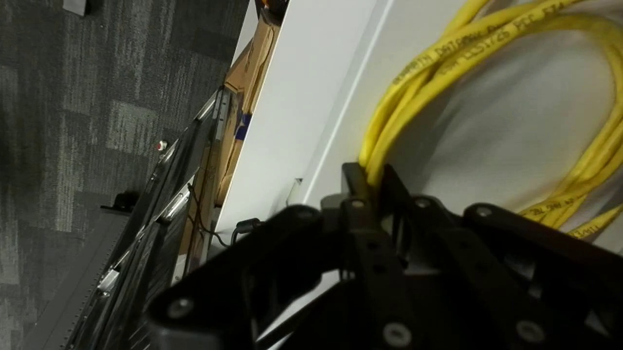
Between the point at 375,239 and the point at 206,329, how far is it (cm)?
Close to 4.9 cm.
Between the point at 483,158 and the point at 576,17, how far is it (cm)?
Close to 7.3 cm.
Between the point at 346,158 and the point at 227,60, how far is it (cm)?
Close to 145.2 cm.
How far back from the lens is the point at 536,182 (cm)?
20.3 cm or so.
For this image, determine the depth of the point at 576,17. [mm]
Roughly 154 mm.
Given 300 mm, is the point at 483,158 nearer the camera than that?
Yep
